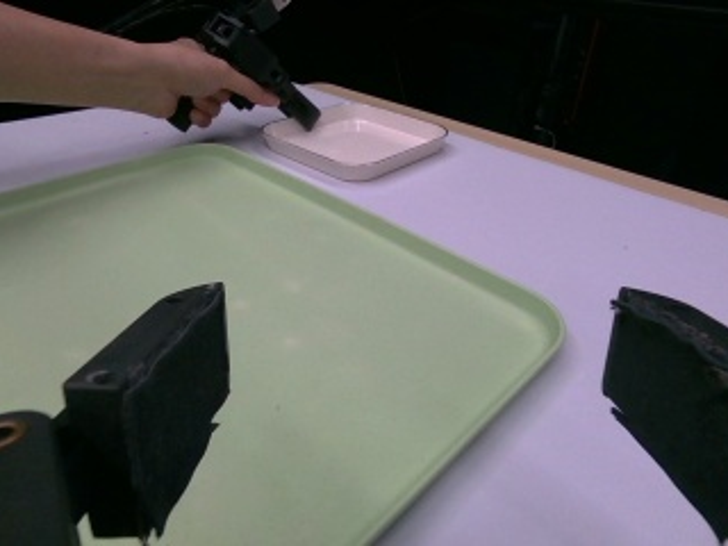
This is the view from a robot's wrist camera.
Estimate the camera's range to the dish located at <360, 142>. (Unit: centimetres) 52.6 centimetres
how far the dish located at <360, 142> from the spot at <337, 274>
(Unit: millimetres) 252 millimetres
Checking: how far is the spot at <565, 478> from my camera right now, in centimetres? 20.6 centimetres
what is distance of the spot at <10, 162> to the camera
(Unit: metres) 0.463 metres
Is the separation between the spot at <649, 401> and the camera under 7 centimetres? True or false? false
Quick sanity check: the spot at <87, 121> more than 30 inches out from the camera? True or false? false
